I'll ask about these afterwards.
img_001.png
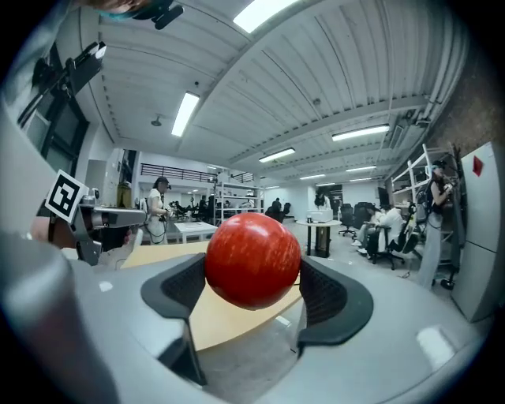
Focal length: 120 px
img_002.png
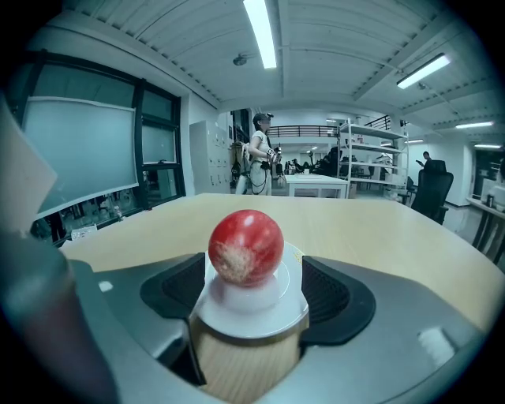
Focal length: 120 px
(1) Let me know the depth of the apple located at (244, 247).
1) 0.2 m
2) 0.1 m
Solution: 2)
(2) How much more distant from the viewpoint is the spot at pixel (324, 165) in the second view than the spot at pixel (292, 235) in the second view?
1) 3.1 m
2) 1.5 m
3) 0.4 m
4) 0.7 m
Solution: 1)
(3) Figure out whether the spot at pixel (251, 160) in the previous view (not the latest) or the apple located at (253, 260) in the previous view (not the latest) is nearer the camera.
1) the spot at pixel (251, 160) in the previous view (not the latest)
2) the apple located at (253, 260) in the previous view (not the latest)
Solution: 2)
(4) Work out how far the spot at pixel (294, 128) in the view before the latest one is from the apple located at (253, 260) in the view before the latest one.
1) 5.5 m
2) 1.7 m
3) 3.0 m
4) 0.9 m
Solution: 3)
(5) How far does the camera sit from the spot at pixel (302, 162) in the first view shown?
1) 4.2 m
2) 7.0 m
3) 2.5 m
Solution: 1)
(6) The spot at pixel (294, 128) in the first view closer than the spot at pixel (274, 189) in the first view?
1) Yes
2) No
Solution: 1)
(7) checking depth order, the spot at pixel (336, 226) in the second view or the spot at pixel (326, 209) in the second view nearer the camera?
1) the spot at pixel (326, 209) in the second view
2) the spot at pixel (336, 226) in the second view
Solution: 2)
